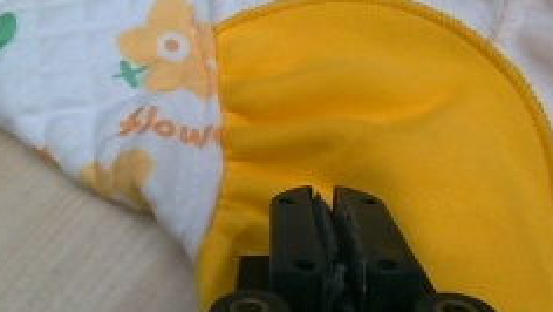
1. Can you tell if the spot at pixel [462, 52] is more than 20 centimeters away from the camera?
nope
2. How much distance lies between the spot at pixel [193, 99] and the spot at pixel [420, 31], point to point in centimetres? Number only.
5.8
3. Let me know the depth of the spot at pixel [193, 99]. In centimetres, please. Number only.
11.5
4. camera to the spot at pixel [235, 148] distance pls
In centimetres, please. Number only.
11.1
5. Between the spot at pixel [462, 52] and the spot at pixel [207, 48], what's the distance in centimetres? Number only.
6.2
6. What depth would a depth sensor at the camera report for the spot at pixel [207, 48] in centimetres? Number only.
12.5
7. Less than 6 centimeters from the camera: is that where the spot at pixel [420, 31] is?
nope
